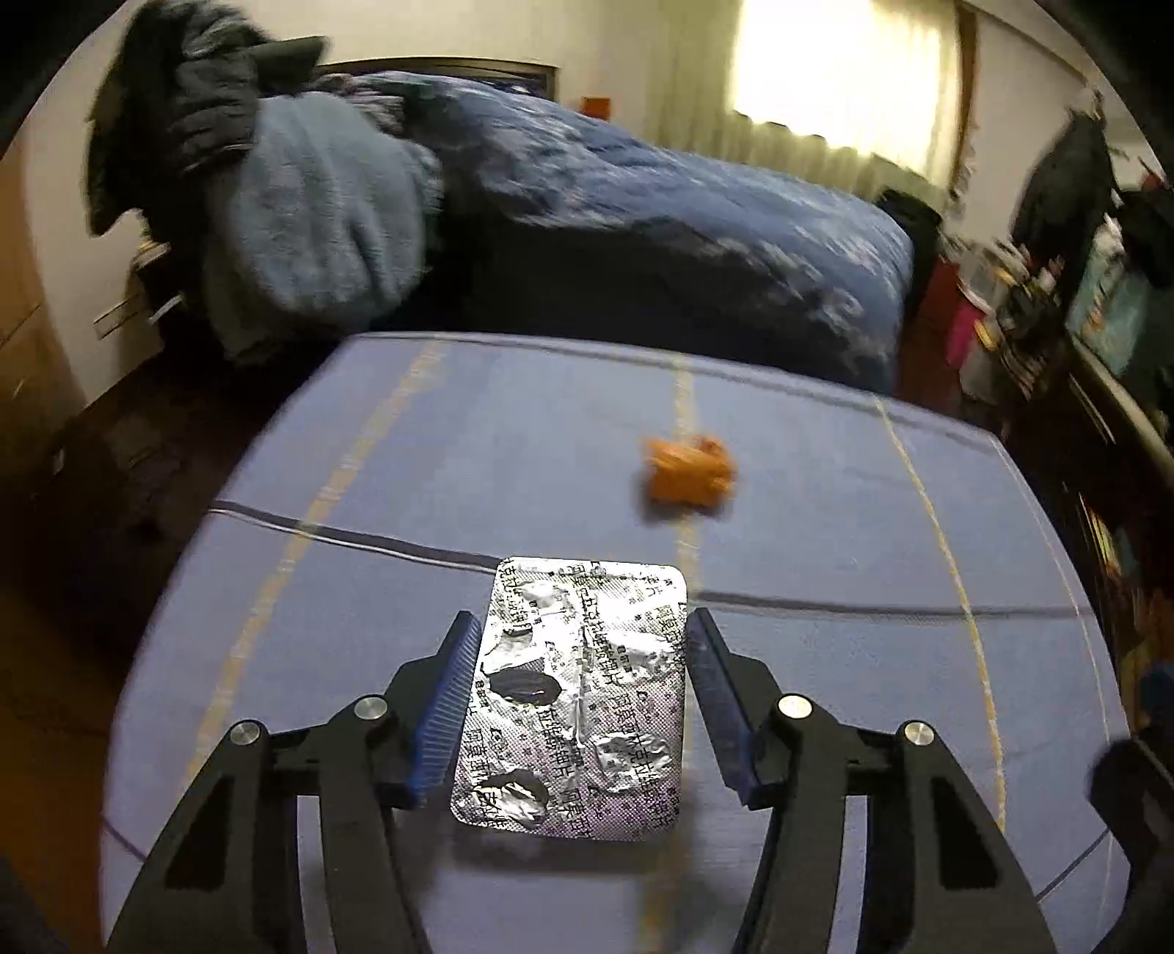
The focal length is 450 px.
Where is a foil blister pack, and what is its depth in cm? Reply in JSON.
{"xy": [580, 690], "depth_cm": 11.0}
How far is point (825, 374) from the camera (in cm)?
39.9
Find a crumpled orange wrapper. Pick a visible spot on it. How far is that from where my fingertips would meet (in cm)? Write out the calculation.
Where the fingertips would meet: pixel (577, 621), depth ≈ 13.1 cm
Crumpled orange wrapper: pixel (690, 470), depth ≈ 18.6 cm
Ahead = object depth - fingertip depth = 18.6 - 13.1 = 5.5 cm
Right of the fingertips ≈ 4.8 cm
Down from the fingertips ≈ -4.9 cm
Distance = √(ahead² + right² + down²) = √(5.5² + 4.8² + (-4.9)²) = 8.8 cm
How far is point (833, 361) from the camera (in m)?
0.388
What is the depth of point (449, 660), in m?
0.095
